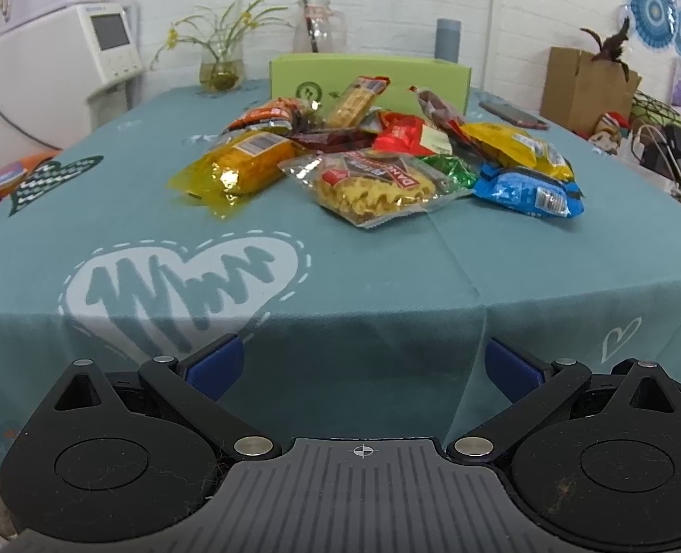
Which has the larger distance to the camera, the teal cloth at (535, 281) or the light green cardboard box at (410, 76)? The light green cardboard box.
